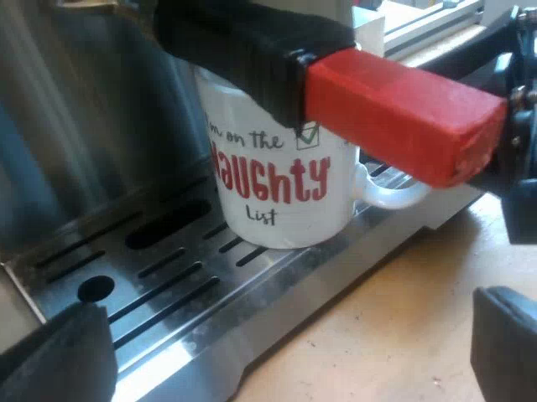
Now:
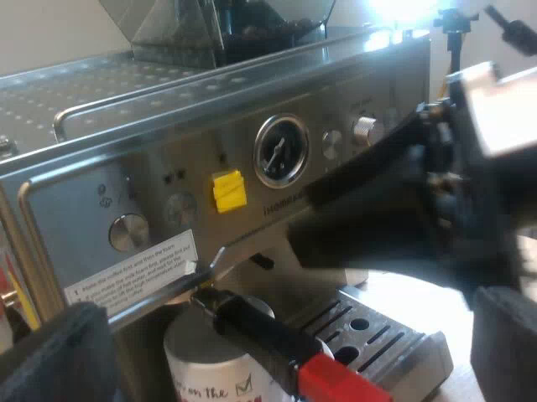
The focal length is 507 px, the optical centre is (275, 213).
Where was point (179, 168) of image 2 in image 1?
out of view
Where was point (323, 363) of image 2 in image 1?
[358, 61]
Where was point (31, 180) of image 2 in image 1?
out of view
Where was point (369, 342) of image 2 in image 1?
hidden
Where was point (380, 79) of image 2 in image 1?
out of view
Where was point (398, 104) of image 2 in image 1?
out of view
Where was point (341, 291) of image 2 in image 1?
hidden
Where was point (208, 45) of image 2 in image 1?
out of view
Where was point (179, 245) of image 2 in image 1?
out of view
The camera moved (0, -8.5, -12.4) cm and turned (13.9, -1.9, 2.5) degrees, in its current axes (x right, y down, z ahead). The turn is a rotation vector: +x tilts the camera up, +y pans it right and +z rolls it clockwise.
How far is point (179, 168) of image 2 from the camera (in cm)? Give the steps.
In image 1: out of view, so can't triangulate
Depth ≈ 25.6 cm
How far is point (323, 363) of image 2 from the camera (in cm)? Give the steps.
In image 1: (358, 61)
Lens distortion: small
With the camera's turn undone = (358, 61) rotated by (-13.9, 1.9, -2.5) degrees = (368, 184)
Parallax in y = 184 − 363 = -179 px
Pixels from centre = 184 − 213 = -29 px
Depth = (focal length × move down − pixels from centre × move ahead) / parallax = (507 × (-8.5) − (-29) × (-12.4)) / (-179) = (-4309.5 − 359.6) / (-179) = -4669.1 / (-179) = 26.1 cm
